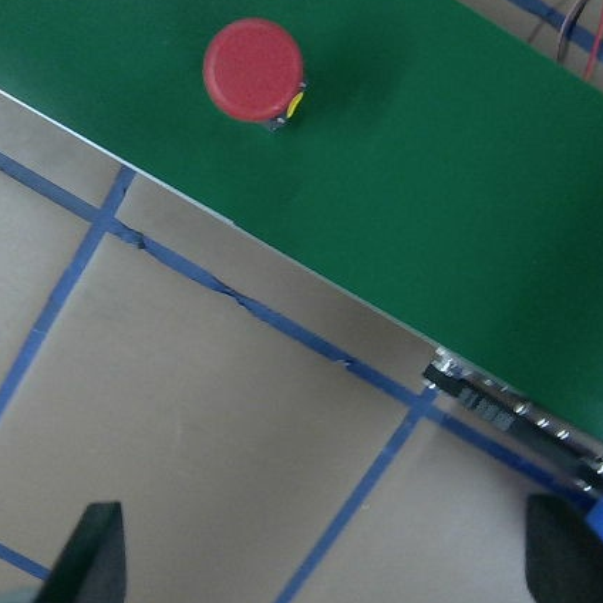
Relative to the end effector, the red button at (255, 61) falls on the left.
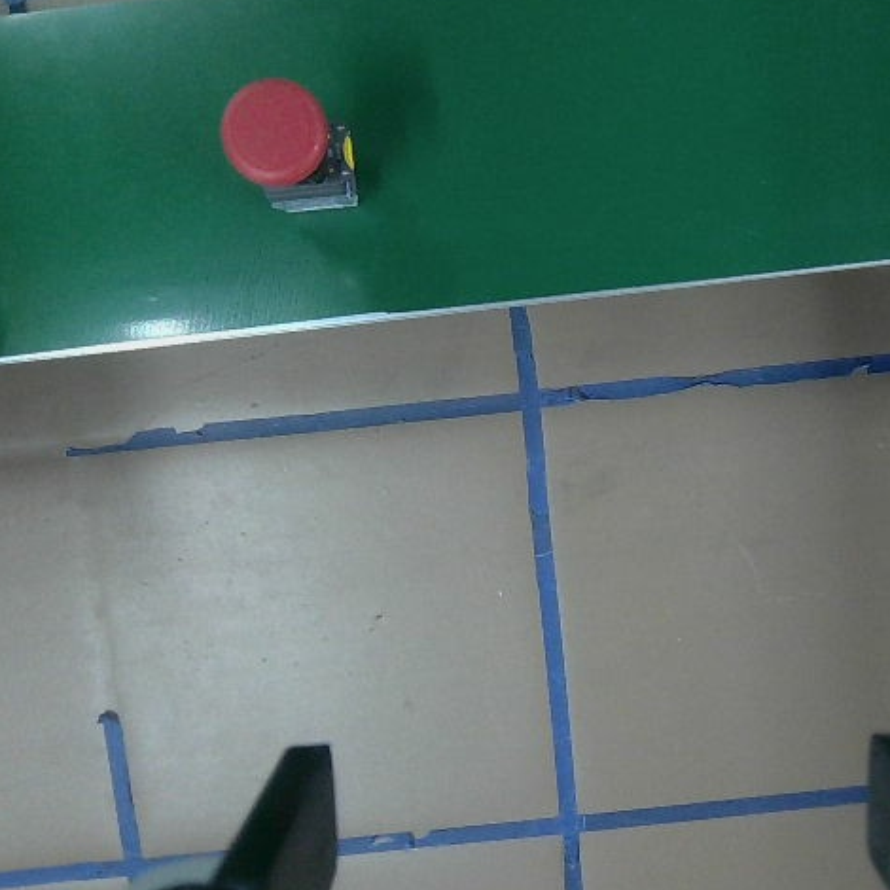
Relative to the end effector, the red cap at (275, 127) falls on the left.
